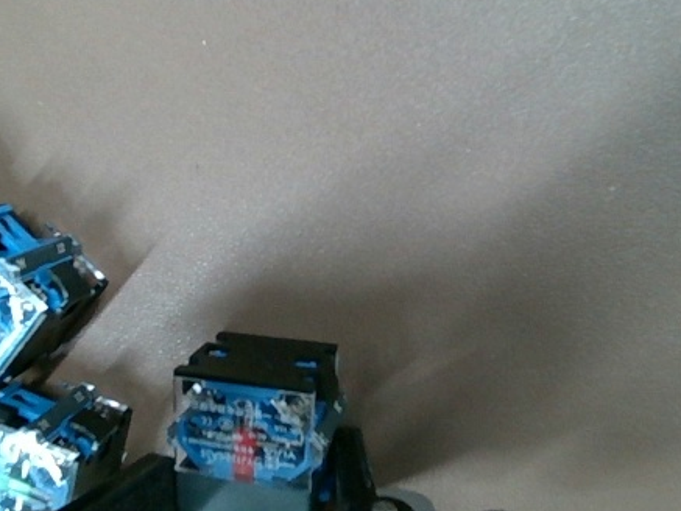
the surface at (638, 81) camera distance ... 12.8 cm
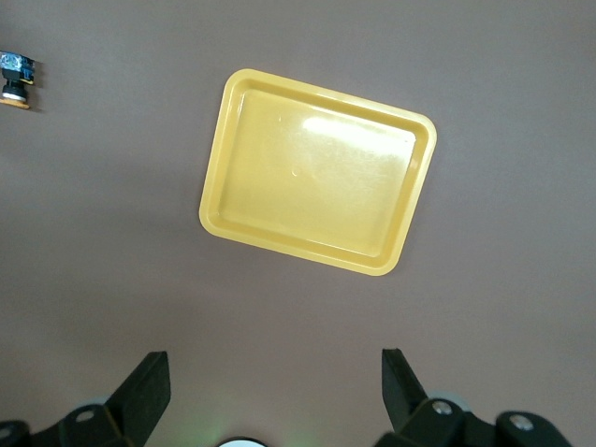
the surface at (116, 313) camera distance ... 65.6 cm
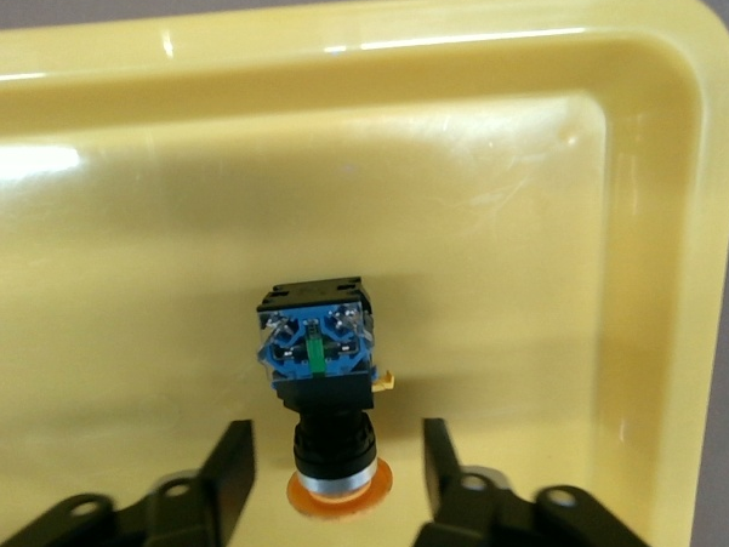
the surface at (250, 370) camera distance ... 17.9 cm
